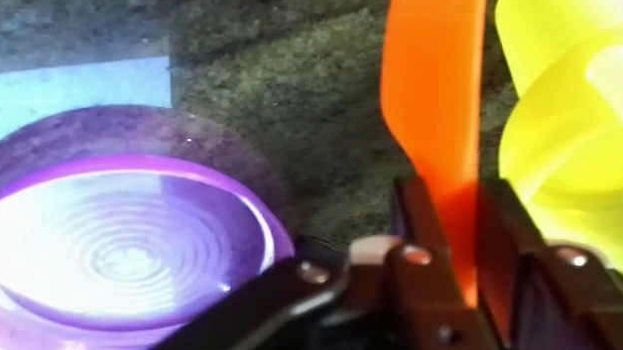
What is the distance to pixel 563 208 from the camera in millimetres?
291

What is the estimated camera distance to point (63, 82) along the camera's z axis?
32.3cm

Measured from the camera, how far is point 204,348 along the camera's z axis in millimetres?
102

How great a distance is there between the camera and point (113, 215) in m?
0.38

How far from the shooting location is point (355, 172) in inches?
15.62

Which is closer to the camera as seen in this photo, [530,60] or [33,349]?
[530,60]

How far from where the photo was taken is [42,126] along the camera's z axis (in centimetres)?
34.0

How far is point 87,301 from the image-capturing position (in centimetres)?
43.6

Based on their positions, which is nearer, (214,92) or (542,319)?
(542,319)

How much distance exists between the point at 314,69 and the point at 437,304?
0.801ft

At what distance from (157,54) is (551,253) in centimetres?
23.0

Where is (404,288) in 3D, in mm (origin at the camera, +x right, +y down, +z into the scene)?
(15, 18, 115)

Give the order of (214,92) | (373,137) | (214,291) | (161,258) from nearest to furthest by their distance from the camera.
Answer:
(214,92)
(373,137)
(161,258)
(214,291)

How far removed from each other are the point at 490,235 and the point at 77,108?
0.779ft

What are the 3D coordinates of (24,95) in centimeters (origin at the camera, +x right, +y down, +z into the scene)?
(-12.8, -3.5, 32.4)

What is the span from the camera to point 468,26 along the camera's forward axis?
0.499ft

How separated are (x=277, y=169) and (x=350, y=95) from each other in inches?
2.35

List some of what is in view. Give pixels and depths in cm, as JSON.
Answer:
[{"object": "knife", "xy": [439, 20], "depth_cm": 15.7}]
